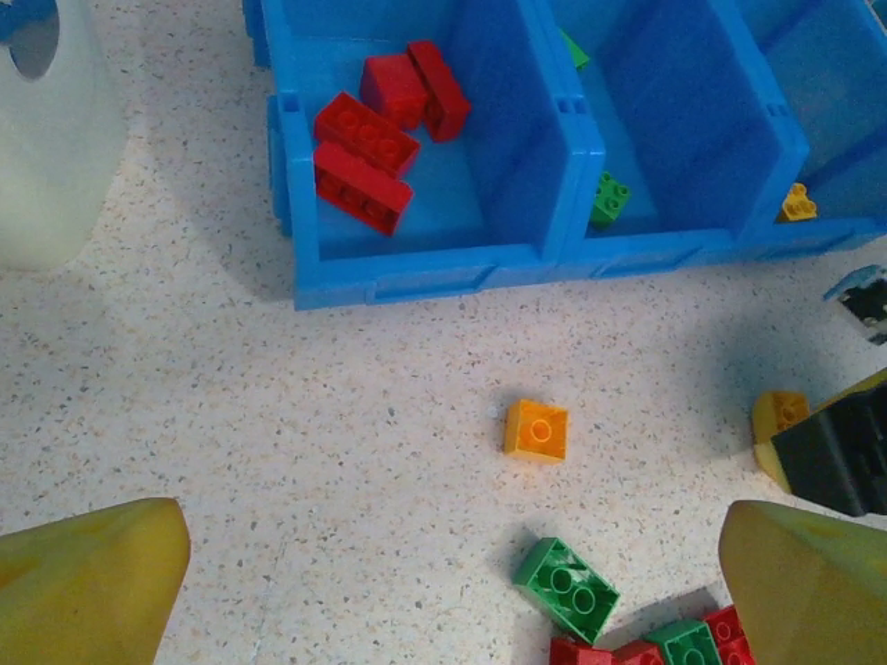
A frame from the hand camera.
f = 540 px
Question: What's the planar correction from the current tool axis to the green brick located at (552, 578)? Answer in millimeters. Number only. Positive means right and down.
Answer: [55, 177]

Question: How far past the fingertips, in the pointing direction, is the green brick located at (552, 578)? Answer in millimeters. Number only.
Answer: 131

